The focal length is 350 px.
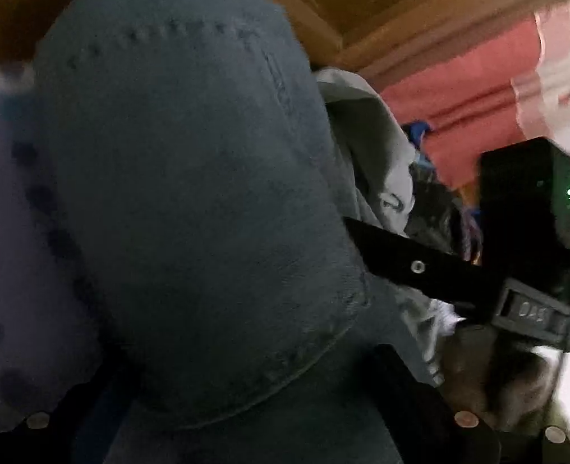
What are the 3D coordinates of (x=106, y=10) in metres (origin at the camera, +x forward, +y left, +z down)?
(0.076, 0.050, -0.067)

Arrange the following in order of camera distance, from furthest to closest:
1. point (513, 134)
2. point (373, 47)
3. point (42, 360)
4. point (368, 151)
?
point (513, 134), point (373, 47), point (368, 151), point (42, 360)

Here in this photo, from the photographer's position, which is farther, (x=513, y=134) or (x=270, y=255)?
(x=513, y=134)

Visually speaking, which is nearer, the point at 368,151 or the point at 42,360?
the point at 42,360

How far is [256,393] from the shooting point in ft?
0.270

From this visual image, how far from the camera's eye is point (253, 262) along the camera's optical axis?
0.085m

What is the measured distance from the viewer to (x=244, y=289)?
84mm

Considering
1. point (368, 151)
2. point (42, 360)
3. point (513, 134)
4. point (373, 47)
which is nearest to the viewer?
point (42, 360)

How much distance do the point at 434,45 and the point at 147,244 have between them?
0.405 meters

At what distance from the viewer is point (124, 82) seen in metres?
0.078

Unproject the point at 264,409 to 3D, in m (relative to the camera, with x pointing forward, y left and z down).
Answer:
(0.095, 0.006, 0.054)

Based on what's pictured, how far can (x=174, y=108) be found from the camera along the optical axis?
0.267ft

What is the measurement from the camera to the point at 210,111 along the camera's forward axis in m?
0.085

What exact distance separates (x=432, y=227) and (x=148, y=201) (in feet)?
1.025

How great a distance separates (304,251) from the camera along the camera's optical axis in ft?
0.298

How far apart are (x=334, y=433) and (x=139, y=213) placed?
88 millimetres

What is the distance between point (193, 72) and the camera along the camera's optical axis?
0.084 meters

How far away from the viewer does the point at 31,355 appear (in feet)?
0.238

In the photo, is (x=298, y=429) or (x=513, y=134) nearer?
(x=298, y=429)

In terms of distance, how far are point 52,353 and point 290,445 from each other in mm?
79

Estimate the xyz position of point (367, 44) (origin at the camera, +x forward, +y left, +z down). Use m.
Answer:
(0.336, -0.095, -0.209)

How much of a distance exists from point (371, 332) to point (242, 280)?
0.051 m

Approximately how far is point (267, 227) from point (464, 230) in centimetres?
32.9
